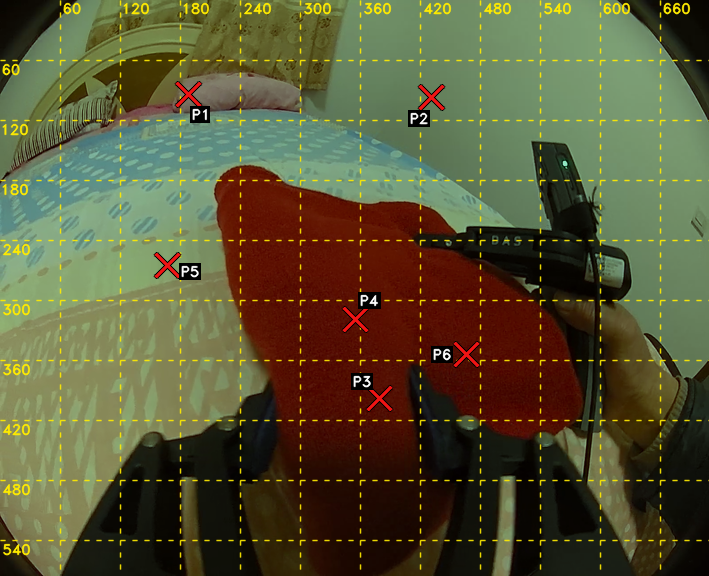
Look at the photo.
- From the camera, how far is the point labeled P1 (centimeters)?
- around 68.3 cm
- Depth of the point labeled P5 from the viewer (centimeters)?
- around 17.9 cm
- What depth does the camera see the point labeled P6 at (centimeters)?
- around 12.2 cm
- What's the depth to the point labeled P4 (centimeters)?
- around 11.2 cm
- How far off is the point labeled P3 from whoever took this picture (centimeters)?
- around 9.0 cm
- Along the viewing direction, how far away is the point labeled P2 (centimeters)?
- around 121.2 cm
